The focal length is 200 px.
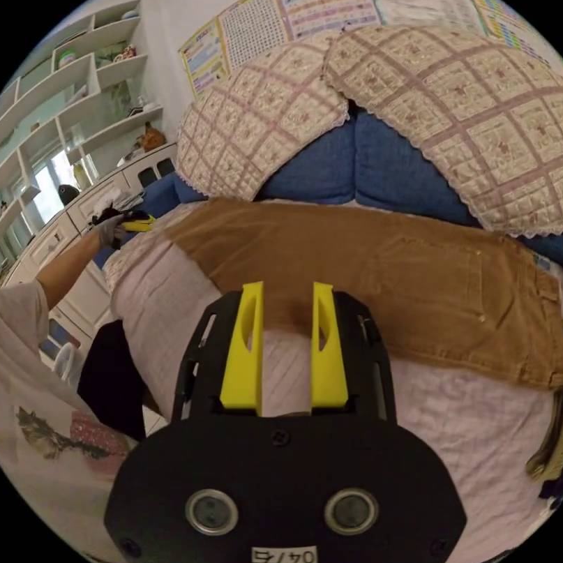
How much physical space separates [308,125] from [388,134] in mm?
251

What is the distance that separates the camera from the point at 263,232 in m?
0.56

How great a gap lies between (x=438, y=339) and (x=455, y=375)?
61 millimetres

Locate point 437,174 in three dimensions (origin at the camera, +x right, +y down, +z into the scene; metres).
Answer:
(0.378, -0.268, 0.349)

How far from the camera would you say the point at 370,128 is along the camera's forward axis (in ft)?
1.43

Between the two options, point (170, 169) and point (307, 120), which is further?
point (170, 169)

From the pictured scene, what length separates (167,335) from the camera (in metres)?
0.38

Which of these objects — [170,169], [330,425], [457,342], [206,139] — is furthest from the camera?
[170,169]

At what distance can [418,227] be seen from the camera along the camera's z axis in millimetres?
414

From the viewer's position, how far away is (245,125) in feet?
2.04

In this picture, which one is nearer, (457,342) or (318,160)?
(457,342)

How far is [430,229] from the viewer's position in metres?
0.40

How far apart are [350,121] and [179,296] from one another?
72.4cm

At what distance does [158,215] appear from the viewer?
1117mm

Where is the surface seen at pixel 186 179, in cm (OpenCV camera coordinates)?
(-52.8, -56.3, 94.5)

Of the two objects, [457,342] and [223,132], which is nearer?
[457,342]

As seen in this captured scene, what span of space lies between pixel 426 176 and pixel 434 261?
9.37 inches

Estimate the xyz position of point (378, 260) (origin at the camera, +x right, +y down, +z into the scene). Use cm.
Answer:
(19.7, -4.4, 37.1)

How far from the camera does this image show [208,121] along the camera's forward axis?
2.444 ft

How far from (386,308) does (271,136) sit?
65.3cm

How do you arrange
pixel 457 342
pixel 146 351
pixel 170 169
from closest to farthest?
pixel 457 342 < pixel 146 351 < pixel 170 169

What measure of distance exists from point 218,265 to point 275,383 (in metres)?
0.34

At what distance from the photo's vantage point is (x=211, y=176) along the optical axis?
82.4 centimetres
